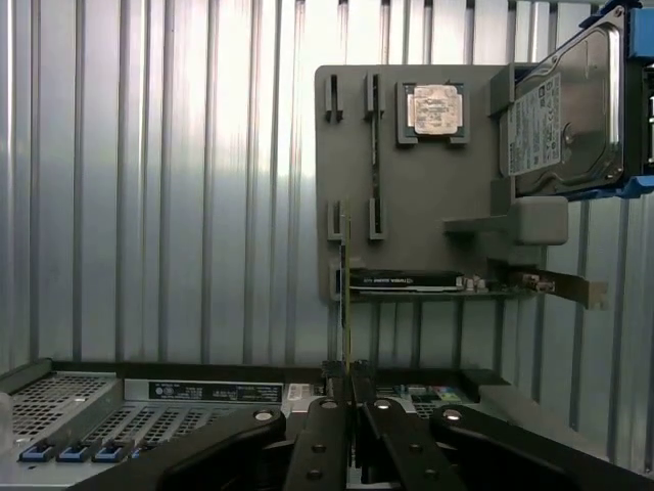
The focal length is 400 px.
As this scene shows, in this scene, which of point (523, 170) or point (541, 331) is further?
point (541, 331)

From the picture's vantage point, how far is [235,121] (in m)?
0.37

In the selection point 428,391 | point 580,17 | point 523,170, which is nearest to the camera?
point 523,170

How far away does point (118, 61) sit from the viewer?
0.37 m

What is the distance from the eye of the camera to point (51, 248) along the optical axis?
0.37 m

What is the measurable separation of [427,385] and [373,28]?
1.089 feet

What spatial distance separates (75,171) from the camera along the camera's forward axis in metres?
0.36

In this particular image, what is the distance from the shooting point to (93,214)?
0.37 m

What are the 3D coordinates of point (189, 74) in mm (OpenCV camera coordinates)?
(-125, -162, 368)

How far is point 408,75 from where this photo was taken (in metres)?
0.36

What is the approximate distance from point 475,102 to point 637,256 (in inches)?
8.63

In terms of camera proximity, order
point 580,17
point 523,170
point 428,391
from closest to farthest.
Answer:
1. point 523,170
2. point 428,391
3. point 580,17

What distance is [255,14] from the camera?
0.37 metres

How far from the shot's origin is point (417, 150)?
0.37m

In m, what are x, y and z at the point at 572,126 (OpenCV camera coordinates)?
(0.162, -0.081, 0.261)

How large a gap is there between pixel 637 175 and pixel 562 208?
4.2 centimetres

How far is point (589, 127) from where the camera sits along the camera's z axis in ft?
0.81

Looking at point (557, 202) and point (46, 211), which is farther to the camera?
point (46, 211)

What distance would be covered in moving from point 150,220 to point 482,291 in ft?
0.96

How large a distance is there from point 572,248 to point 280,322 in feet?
0.95

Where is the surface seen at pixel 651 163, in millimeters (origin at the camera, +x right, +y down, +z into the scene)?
(185, -50, 225)

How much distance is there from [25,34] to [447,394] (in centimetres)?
49.8

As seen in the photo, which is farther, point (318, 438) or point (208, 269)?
point (208, 269)
